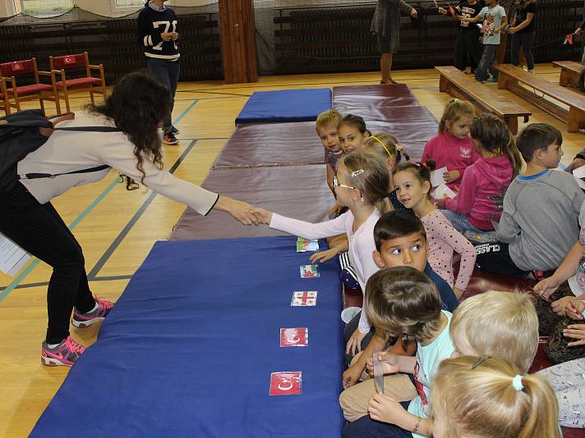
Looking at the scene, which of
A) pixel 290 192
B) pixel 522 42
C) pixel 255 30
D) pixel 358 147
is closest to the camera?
pixel 358 147

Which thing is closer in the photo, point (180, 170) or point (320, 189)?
point (320, 189)

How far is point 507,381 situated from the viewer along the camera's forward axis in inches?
56.3

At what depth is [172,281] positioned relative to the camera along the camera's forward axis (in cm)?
359

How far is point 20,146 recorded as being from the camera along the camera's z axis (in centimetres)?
295

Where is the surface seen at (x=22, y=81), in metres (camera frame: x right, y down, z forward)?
(-5.62, -2.87, 12.52)

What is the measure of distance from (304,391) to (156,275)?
1496 mm

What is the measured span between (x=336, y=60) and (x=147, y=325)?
10.1 meters

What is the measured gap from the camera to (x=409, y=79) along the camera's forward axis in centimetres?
1132

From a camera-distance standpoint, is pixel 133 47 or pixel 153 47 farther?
pixel 133 47

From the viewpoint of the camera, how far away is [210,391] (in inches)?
103

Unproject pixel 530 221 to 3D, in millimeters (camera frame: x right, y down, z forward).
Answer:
(1259, 15, 3226)

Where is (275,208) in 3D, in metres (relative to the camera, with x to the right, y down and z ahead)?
(-0.13, -0.08, 4.74)

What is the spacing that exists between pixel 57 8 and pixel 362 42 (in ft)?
21.1

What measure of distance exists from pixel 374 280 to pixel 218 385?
935 millimetres

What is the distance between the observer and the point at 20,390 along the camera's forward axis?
3.17 metres

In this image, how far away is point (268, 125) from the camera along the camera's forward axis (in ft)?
24.4

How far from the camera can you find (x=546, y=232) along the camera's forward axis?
321 cm

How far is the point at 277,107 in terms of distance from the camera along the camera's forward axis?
319 inches

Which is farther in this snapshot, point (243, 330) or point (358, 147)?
point (358, 147)

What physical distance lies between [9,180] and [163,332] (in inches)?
42.0

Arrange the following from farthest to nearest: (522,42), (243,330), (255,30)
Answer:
1. (255,30)
2. (522,42)
3. (243,330)

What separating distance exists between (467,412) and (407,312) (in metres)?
0.65
